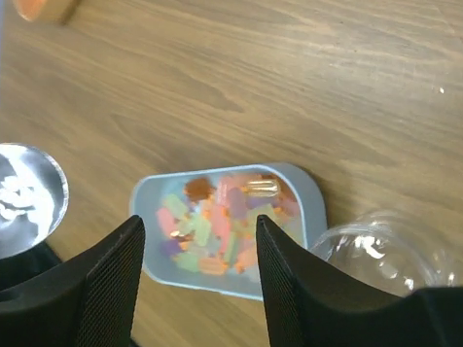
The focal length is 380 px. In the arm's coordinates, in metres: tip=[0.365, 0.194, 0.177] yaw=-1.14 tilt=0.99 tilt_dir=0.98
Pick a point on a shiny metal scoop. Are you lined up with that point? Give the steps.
Shiny metal scoop: at (0, 199)
Where the gripper would land, going straight down: (347, 184)
Offset right in the image ≈ -0.093 m
Offset up in the image ≈ 0.005 m (as if seen from straight overhead; perspective puts the point's pixel below the landing spot)
Image right, in the arm's axes = (cos(yaw), sin(yaw)) = (cos(-1.14), sin(-1.14)) = (0.418, -0.909)
Image up, in the arm's axes = (-sin(yaw), cos(yaw)) = (0.909, 0.418)
Move = offset right * image right + offset up * image up = -0.093 * (0.418, -0.909) + 0.005 * (0.909, 0.418) = (-0.034, 0.087) m
Target = tip + move = (0.365, 0.194) + (-0.034, 0.087) = (0.331, 0.281) m
Distance to move = sqrt((-0.034)^2 + 0.087^2) = 0.093 m
Lined up (within 0.02 m)? 0.093 >= 0.02, so no
